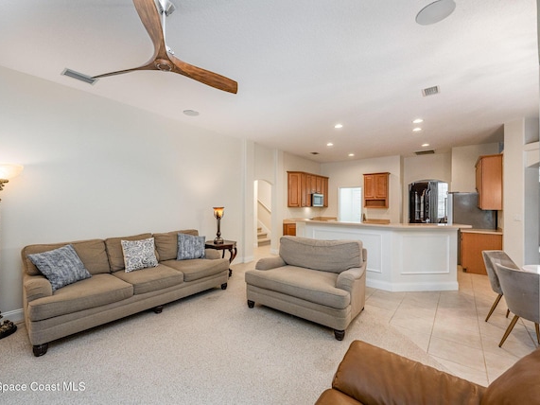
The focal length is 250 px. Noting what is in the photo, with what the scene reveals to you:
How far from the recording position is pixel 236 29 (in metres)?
2.16

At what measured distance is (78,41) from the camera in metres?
2.27

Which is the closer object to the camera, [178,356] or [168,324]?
[178,356]

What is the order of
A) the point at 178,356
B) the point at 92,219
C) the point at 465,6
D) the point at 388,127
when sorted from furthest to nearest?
the point at 388,127
the point at 92,219
the point at 178,356
the point at 465,6

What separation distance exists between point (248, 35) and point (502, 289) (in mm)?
3507

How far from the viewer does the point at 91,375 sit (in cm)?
201

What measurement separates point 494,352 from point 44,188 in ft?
17.3

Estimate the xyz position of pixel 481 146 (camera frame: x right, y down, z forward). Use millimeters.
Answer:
(5081, -1355, 6285)

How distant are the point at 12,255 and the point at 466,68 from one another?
18.3ft

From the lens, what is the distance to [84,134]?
342 cm

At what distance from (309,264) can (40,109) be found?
13.2ft

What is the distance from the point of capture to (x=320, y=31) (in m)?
2.20

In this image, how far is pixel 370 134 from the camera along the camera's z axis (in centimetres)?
544

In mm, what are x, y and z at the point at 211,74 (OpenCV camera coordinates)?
(-516, -1114, 2158)

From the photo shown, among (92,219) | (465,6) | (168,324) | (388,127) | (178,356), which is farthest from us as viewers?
(388,127)

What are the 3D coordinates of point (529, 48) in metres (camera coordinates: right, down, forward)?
(2.41, -1.43, 2.45)

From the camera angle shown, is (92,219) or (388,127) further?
(388,127)

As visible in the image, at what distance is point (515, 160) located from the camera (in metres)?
4.55

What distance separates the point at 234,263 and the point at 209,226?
3.55ft

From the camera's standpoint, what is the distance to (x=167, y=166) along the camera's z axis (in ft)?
14.6

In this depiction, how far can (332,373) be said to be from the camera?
2.11 m

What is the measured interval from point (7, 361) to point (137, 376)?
4.09ft

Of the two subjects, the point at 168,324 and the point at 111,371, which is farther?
the point at 168,324
